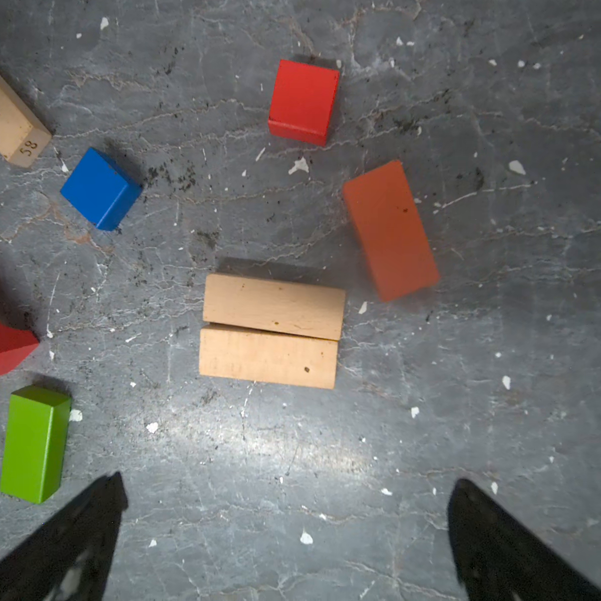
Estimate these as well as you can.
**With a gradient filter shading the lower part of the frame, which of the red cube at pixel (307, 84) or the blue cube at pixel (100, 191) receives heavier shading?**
the blue cube

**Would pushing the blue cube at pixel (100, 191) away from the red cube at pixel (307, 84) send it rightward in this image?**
no

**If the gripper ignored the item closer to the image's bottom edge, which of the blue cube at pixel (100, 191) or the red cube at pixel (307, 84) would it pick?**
the red cube

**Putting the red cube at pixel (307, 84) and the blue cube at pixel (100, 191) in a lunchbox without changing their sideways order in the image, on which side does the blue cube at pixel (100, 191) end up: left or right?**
left

